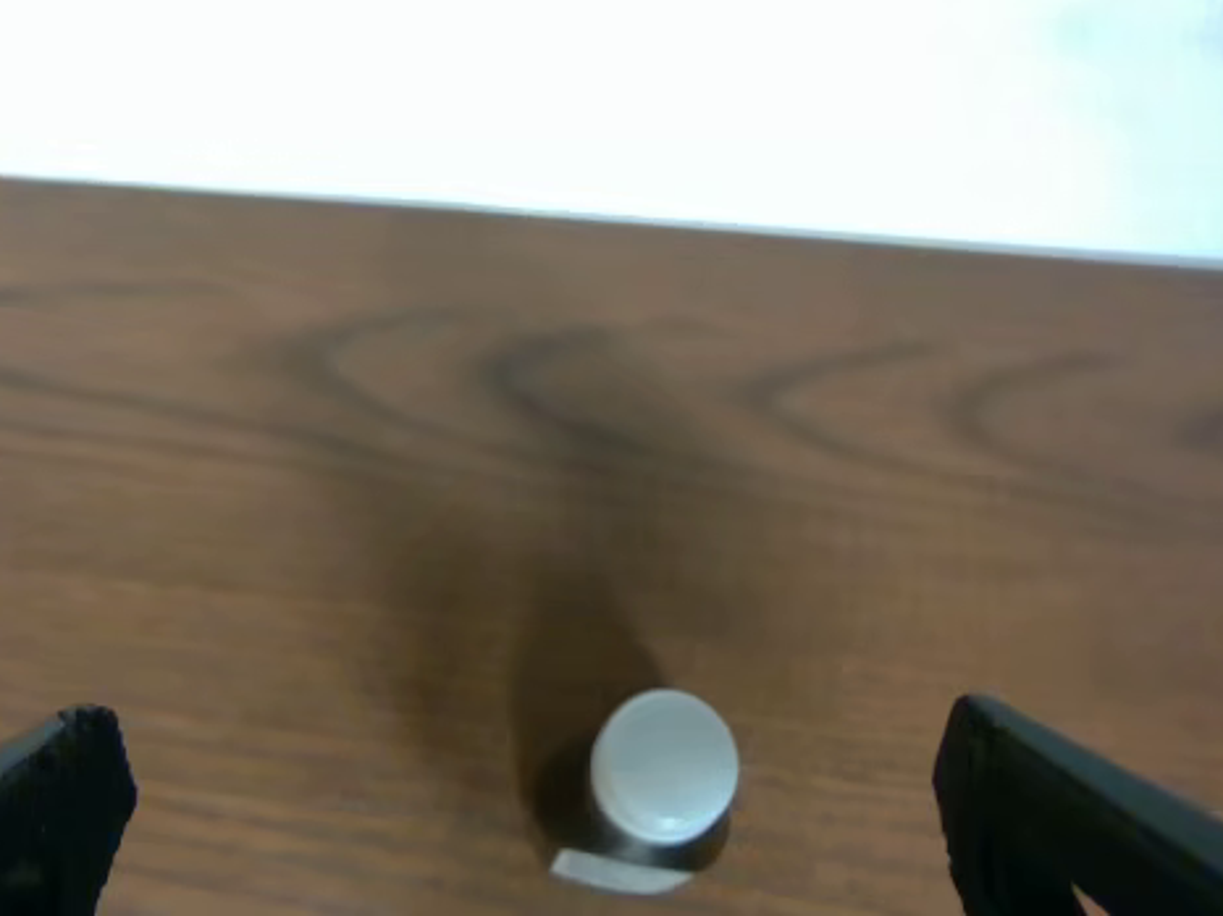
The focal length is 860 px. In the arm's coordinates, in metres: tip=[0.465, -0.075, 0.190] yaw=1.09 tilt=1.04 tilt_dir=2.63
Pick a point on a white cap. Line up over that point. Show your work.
White cap: pixel (667, 757)
Spot straight below the gripper: (469, 910)
Error right in the image: about 0.040 m
Error up in the image: about 0.021 m
Image right, in the arm's axes = (cos(yaw), sin(yaw)) = (cos(1.09), sin(1.09)) = (0.462, 0.887)
Image up, in the arm's axes = (-sin(yaw), cos(yaw)) = (-0.887, 0.462)
Move = error right * image right + error up * image up = 0.040 * (0.462, 0.887) + 0.021 * (-0.887, 0.462) = (0.000, 0.045) m
New position = tip + move = (0.465, -0.075) + (0.000, 0.045) = (0.465, -0.030) m
Length of the move = sqrt(0.000^2 + 0.045^2) = 0.045 m
Lined up to begin with (within 0.02 m)? 0.045 >= 0.02, so no
